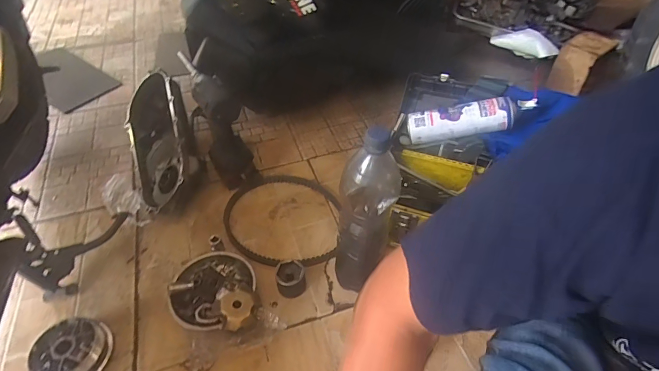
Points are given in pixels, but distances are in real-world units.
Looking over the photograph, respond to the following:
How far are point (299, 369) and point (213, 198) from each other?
437 mm

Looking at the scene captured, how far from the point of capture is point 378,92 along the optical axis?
1020 millimetres

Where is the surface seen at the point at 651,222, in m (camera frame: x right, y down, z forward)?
(0.135, 0.015, 0.158)

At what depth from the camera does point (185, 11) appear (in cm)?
86.9

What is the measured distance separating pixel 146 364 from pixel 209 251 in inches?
8.58

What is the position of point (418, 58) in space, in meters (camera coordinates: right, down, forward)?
(0.304, -0.432, 1.287)

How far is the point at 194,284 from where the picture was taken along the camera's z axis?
0.665m

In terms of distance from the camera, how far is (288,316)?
26.04 inches

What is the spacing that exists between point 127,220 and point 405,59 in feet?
3.181

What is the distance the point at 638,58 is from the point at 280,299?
94.8 cm

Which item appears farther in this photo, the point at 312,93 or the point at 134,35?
the point at 134,35

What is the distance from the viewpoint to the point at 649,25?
81.2 cm

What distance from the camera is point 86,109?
3.577ft

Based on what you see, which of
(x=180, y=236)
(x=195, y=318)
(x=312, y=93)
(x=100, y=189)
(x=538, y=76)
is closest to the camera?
(x=195, y=318)

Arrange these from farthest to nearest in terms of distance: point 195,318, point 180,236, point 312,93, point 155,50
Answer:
point 155,50
point 312,93
point 180,236
point 195,318

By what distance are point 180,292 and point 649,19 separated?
3.593 ft

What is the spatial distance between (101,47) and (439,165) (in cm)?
126.2

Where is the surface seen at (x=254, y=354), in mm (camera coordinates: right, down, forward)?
(-121, 272, 608)

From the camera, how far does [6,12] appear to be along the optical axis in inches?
28.86

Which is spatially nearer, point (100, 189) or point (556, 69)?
point (100, 189)

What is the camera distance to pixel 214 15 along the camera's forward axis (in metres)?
0.846

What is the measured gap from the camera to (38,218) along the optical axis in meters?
0.822

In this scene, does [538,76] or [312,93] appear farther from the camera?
[538,76]
